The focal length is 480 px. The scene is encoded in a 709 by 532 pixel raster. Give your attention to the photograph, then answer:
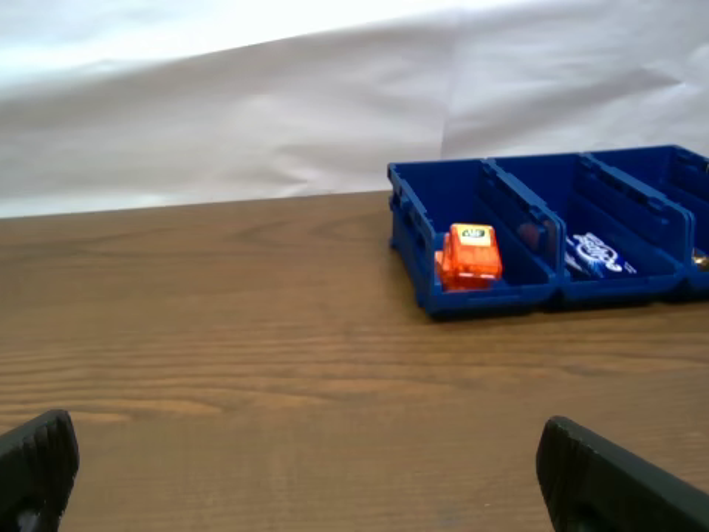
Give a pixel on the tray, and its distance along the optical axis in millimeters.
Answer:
[427,281], 391 millimeters

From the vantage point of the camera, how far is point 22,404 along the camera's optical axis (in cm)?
31.3

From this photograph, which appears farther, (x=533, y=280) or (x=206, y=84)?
(x=206, y=84)

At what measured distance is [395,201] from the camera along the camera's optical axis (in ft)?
1.559

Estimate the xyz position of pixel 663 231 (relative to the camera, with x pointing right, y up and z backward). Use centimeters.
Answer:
(24.4, 2.8, -41.1)

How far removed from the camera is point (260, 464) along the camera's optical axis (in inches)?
11.10

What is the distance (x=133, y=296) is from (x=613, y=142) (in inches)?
24.24

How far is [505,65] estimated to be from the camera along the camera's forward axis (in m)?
0.578

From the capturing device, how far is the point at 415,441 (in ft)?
0.987

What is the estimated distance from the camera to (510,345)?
38.1 cm

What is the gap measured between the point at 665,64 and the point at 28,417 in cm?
75.1

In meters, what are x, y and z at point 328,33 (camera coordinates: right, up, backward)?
(-0.029, 0.255, -0.524)

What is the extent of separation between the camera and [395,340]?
1.253 feet

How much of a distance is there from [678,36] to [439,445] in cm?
57.6

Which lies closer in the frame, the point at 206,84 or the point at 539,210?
the point at 539,210

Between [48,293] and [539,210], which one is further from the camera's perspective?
[48,293]

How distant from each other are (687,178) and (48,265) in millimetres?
657

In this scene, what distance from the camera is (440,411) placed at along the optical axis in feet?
1.056

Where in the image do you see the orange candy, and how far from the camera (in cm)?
(470, 254), 41.1 cm
